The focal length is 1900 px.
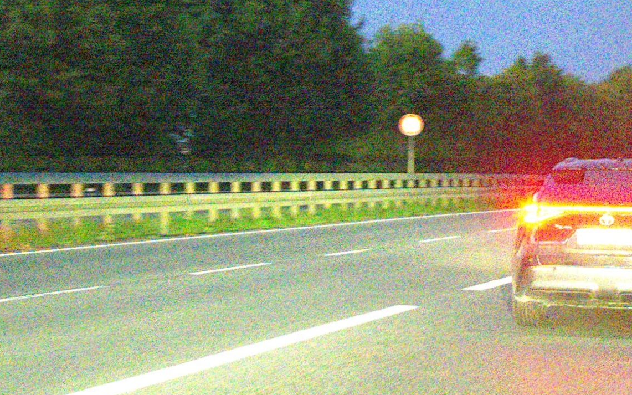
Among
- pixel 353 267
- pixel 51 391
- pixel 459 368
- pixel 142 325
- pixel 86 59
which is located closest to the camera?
pixel 51 391

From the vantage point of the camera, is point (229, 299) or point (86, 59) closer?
point (229, 299)

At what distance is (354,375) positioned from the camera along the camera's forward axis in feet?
43.3

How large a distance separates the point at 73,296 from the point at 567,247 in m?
5.33

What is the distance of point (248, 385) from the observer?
41.1ft

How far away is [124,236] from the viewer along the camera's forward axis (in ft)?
101

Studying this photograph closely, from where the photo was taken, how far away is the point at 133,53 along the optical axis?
72208 millimetres

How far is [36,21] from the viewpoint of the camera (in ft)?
220

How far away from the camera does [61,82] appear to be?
69.7 m

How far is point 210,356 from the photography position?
45.9ft

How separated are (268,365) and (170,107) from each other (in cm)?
6542

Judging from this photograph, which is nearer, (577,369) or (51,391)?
(51,391)

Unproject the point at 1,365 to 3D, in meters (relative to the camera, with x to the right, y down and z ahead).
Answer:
(-2.18, 1.16, 13.18)

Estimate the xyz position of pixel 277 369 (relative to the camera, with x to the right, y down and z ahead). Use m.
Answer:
(-0.27, 1.20, 13.36)

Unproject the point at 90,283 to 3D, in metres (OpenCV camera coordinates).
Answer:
(-2.44, 0.92, 20.54)

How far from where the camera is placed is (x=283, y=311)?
17846mm

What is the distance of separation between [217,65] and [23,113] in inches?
484

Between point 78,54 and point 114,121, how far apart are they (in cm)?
707

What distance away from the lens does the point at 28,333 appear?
1528 cm

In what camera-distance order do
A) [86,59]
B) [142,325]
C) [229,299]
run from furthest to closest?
1. [86,59]
2. [229,299]
3. [142,325]

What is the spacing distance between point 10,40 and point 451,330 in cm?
5363

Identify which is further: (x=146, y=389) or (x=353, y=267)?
(x=353, y=267)

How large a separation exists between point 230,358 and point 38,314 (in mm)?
3516
